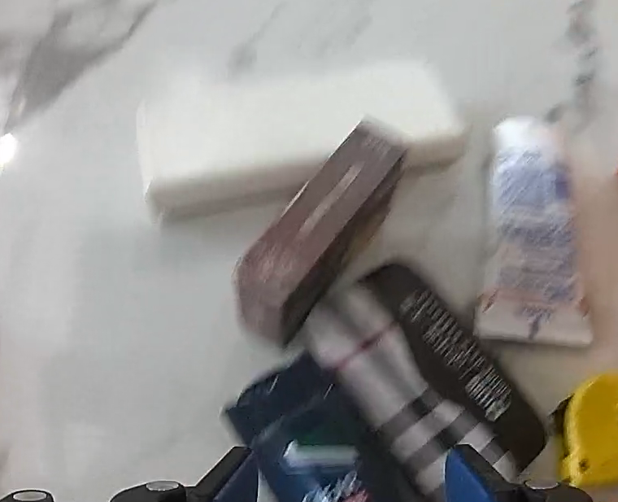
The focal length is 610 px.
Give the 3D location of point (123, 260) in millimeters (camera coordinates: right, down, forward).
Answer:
(-91, 4, 287)

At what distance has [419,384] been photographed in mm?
238

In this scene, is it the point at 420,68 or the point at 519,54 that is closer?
the point at 420,68

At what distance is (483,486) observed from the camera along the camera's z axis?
4.22 inches

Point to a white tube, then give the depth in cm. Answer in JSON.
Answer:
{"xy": [536, 237], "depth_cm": 27.9}

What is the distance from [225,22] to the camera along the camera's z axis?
14.63 inches

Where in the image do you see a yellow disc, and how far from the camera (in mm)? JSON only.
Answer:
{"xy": [613, 428], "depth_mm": 233}

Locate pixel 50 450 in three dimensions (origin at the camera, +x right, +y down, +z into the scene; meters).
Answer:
(-0.116, 0.085, 0.241)

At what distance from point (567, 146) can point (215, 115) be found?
0.663 feet

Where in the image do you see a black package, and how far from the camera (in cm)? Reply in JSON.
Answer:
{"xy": [414, 375], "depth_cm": 23.9}

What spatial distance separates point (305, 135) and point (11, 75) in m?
0.21

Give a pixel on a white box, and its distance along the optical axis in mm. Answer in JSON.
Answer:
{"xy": [292, 147], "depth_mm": 283}

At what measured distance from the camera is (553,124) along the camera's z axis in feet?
1.12

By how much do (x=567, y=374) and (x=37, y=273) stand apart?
263 millimetres

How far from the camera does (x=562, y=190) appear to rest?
0.29 meters

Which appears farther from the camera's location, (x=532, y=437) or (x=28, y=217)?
(x=28, y=217)

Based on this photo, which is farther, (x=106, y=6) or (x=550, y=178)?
(x=106, y=6)

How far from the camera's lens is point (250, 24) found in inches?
14.63

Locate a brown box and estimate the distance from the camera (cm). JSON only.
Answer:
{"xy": [320, 229], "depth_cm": 23.1}

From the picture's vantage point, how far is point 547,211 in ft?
0.93

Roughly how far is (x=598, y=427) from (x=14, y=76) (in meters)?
0.39

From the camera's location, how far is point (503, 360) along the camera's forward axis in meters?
0.27
